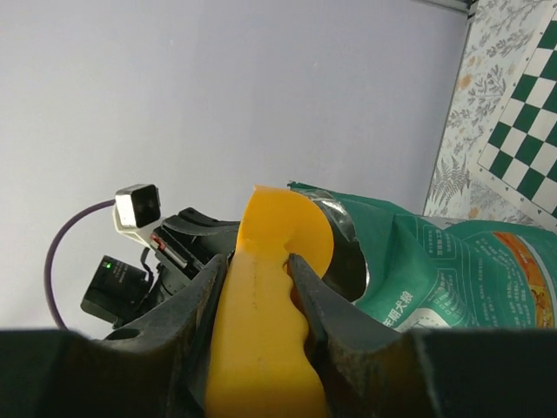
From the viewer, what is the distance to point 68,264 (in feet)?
2.698

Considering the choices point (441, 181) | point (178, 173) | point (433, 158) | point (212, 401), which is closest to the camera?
point (212, 401)

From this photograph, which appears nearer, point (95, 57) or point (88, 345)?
point (88, 345)

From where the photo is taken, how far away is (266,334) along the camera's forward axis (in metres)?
0.082

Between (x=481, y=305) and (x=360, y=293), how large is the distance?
133 mm

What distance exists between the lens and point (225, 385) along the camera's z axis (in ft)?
0.226

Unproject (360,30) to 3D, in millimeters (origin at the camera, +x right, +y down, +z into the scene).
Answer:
(175, -383, 816)

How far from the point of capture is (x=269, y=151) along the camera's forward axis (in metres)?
0.827

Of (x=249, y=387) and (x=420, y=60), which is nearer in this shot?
(x=249, y=387)

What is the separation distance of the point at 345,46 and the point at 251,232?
75.9 centimetres

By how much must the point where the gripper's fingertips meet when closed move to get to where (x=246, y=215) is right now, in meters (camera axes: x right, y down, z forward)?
(-0.007, -0.017, 0.024)

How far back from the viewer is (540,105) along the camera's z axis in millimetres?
543

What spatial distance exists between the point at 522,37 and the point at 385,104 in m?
0.282

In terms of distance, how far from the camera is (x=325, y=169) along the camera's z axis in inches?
33.37

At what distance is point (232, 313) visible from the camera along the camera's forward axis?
0.093 meters

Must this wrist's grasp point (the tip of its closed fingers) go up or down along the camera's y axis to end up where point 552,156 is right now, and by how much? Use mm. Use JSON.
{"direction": "up", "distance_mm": 89}

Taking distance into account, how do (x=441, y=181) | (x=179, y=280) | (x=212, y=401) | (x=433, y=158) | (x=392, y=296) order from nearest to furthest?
(x=212, y=401) → (x=392, y=296) → (x=179, y=280) → (x=441, y=181) → (x=433, y=158)

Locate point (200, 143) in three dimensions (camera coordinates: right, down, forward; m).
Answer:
(-0.169, -0.142, 0.807)

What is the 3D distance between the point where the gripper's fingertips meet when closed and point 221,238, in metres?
0.224

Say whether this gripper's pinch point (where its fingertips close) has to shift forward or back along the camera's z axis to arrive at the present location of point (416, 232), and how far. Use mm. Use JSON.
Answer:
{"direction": "forward", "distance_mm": 152}

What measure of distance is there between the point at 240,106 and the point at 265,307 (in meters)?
0.757

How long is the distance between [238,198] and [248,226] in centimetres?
67.0

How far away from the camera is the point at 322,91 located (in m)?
0.824

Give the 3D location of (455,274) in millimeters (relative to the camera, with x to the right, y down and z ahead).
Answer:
(147, 55, 318)

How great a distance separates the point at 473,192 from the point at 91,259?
30.83 inches

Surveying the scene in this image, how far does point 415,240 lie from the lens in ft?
0.937

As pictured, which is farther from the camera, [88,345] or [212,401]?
[212,401]
